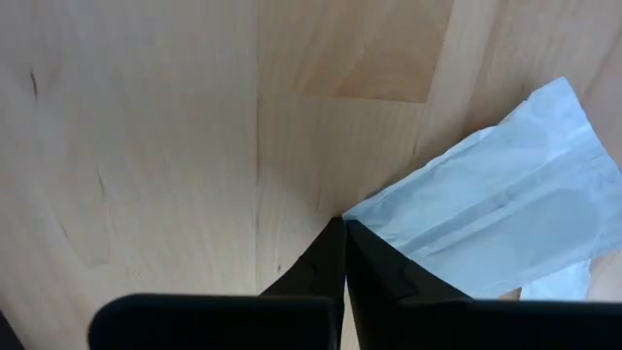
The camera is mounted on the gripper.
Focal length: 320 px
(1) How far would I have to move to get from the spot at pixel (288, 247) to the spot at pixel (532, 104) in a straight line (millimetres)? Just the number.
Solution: 78
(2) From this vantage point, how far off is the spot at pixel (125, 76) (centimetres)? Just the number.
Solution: 6.9
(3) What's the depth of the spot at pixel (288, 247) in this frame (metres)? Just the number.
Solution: 0.099
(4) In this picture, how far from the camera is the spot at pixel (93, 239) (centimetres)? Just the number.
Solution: 9.2
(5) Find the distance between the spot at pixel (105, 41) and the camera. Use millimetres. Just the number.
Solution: 65
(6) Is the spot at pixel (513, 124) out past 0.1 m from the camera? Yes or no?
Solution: No
